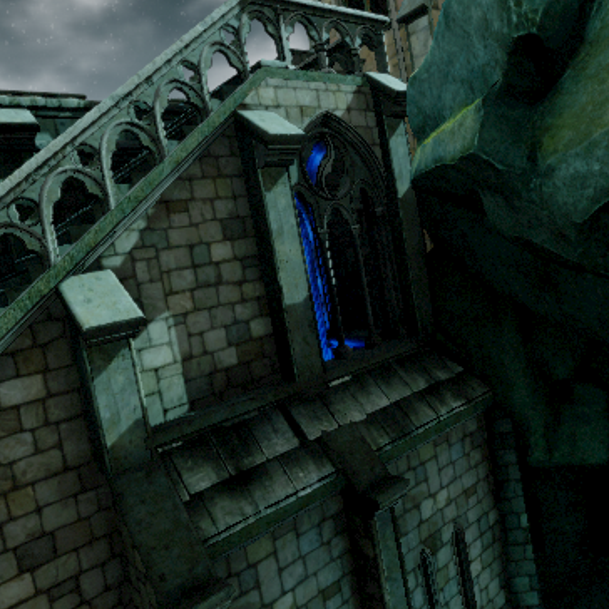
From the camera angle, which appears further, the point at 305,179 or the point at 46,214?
the point at 305,179

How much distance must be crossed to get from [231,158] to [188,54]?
1.66 m

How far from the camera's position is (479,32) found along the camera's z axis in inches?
235

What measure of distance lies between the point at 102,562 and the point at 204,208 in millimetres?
5156

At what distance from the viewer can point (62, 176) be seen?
699 cm

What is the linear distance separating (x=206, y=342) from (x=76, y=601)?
12.2ft

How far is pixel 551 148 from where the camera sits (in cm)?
565

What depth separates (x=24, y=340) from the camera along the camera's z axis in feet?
22.0

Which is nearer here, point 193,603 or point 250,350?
point 193,603

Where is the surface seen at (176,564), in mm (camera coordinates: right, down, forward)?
(-1505, 3056, 6426)

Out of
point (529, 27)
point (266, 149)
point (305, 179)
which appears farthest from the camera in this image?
point (305, 179)

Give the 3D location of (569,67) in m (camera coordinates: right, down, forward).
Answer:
(2.81, -2.52, 5.56)

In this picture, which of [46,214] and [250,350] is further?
[250,350]

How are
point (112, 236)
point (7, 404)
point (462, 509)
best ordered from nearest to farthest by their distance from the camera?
point (7, 404)
point (112, 236)
point (462, 509)

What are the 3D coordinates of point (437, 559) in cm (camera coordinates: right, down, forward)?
(242, 459, 978)

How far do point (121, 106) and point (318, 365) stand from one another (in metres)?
4.98

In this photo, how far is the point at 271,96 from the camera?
29.4 ft

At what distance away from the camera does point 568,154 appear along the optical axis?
17.8ft

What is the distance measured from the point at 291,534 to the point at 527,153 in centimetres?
601

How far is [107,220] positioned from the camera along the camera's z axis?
7.20 metres

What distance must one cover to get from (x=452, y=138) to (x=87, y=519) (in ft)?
22.3

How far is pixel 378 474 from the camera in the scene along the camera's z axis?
8.32 meters

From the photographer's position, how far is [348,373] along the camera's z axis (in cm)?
950
